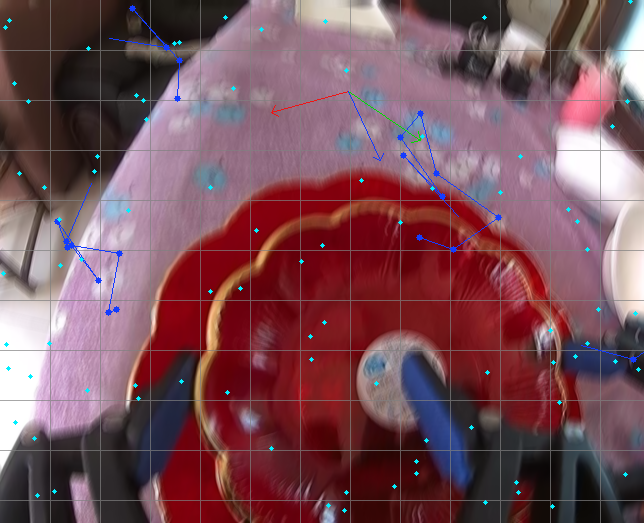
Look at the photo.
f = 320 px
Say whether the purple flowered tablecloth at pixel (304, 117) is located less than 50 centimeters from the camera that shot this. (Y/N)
Y.
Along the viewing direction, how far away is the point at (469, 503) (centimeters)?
4.4 centimeters.
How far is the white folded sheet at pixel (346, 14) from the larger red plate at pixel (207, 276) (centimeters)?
57.6 centimeters.
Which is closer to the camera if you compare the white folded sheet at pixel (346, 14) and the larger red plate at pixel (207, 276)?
The larger red plate.
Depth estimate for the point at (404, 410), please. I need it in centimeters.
12.6 centimeters.
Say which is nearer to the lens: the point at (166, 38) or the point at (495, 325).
The point at (495, 325).
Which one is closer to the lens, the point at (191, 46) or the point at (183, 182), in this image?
The point at (183, 182).
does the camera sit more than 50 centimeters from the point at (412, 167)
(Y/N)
N.
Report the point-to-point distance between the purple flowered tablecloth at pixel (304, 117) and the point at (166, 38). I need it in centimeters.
127.1 centimeters.
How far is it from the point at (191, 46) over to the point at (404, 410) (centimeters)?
141.9 centimeters.
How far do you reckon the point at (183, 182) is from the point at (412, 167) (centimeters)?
17.3 centimeters.
